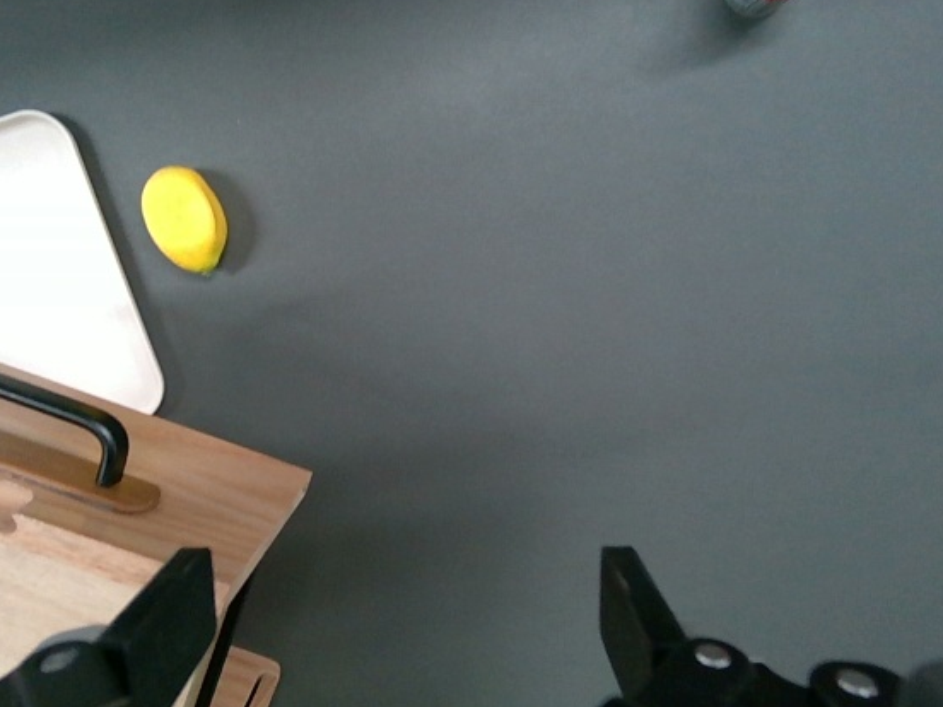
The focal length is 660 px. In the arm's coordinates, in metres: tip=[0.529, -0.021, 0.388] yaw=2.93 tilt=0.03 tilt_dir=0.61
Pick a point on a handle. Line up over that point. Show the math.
Handle: at (16, 398)
Going straight down, the gripper lands at: (441, 325)
Offset right in the picture ≈ -0.179 m
Offset up in the picture ≈ 0.009 m (as if seen from straight overhead; perspective puts the point's pixel below the landing spot)
Picture right, in the arm's axes = (cos(yaw), sin(yaw)) = (cos(2.93), sin(2.93)) = (-0.978, 0.210)
Picture up, in the arm's axes = (-sin(yaw), cos(yaw)) = (-0.210, -0.978)
Move = offset right × picture right + offset up × picture up = -0.179 × (-0.978, 0.210) + 0.009 × (-0.210, -0.978) = (0.173, -0.046) m
Goal = tip + move = (0.529, -0.021) + (0.173, -0.046) = (0.702, -0.067) m
Distance to move = √(0.173² + (-0.046)²) = 0.179 m
Lined up already (within 0.02 m)? 0.179 ≥ 0.02, so no
